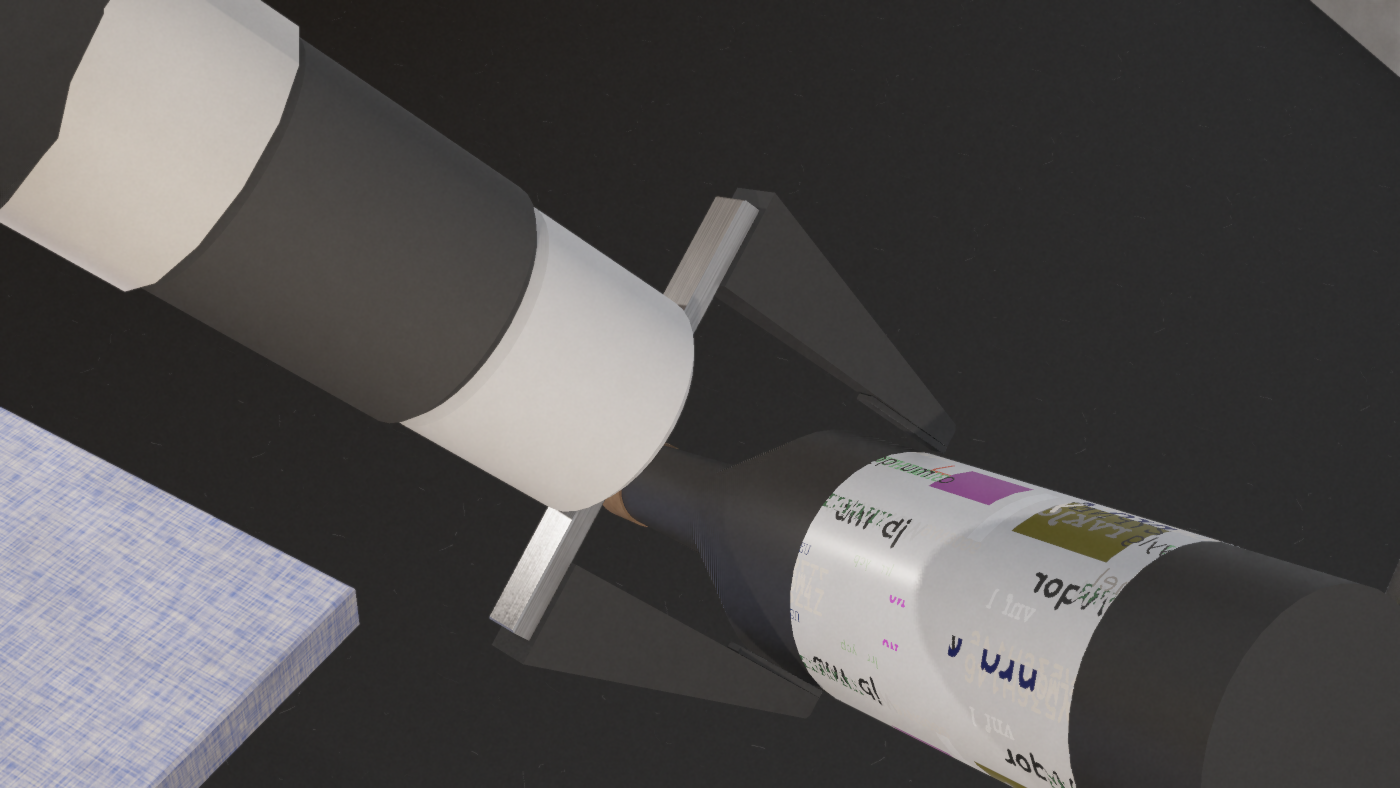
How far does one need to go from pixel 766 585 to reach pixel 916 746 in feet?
4.414

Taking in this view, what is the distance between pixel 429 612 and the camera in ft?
6.332

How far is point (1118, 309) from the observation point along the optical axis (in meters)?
2.348

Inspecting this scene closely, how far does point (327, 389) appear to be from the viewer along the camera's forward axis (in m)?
0.431

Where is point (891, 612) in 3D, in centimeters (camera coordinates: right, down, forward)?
(4.9, 5.6, 48.3)

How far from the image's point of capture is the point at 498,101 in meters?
2.637

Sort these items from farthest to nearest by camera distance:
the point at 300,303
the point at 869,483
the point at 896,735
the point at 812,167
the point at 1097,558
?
the point at 812,167 > the point at 896,735 > the point at 869,483 > the point at 1097,558 > the point at 300,303

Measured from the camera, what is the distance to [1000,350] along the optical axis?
2279mm

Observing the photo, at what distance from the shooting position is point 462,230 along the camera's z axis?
414 mm

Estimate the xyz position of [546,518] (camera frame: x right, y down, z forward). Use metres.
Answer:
(-0.039, 0.032, 0.479)

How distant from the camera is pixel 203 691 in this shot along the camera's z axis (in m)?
0.858

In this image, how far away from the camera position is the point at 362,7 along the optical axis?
280.9cm

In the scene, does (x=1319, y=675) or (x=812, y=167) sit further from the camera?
(x=812, y=167)

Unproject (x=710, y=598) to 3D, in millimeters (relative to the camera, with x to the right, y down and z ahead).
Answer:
(11, 215, 1960)

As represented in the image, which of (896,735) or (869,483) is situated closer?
(869,483)

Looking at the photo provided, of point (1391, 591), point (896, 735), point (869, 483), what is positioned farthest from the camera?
point (896, 735)

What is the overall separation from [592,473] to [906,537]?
9.1 cm

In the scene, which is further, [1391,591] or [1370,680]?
[1391,591]

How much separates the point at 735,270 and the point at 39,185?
179 millimetres

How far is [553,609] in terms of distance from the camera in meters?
0.468

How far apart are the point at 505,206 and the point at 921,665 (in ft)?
0.515

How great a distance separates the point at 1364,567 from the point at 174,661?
151.5 cm

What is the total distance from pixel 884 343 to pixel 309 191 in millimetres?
185
